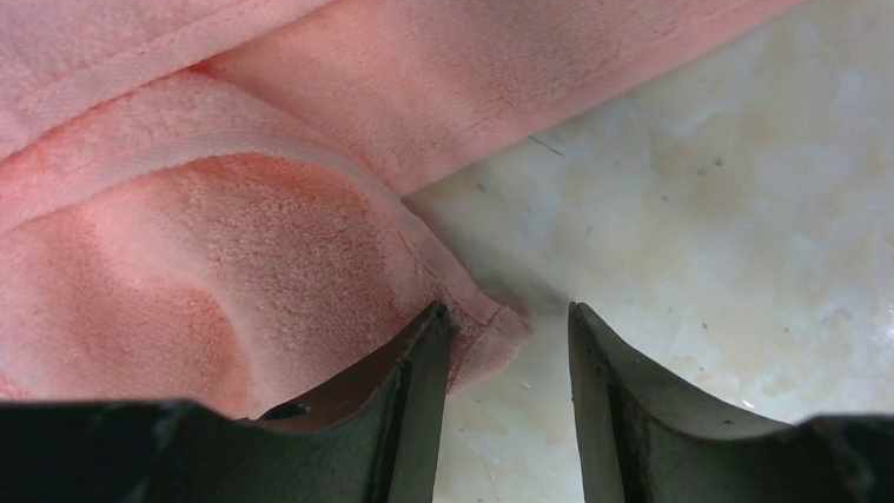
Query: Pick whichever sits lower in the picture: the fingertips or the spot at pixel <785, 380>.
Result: In the picture, the spot at pixel <785, 380> appears lower than the fingertips.
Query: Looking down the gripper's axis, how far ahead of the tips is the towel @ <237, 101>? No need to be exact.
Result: Measured along the approach axis, the fingertips are short of the towel @ <237, 101> by 18 mm.
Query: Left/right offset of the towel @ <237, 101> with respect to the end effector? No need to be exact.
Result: Measured sideways from the fingers, the position of the towel @ <237, 101> is 62 mm left.
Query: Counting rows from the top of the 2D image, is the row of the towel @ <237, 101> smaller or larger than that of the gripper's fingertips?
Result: The row number is smaller for the towel @ <237, 101>.
